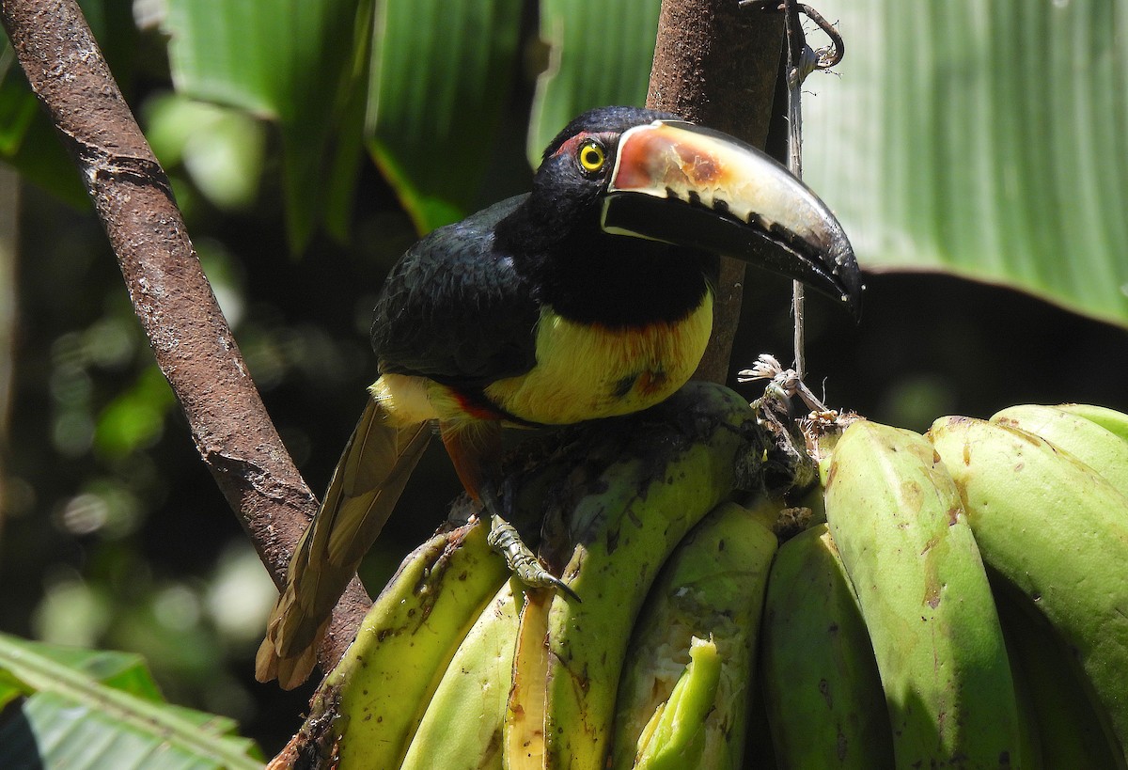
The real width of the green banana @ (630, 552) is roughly 4.0cm.
